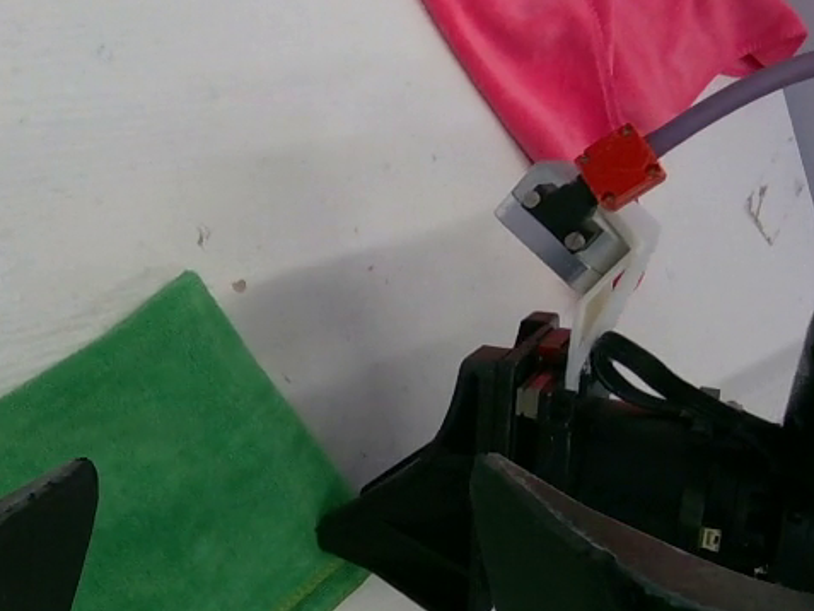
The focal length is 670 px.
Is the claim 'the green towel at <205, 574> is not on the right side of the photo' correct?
yes

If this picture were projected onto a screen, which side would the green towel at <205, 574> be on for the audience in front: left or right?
left

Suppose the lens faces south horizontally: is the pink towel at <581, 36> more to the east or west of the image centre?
west

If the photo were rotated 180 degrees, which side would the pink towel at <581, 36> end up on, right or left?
left

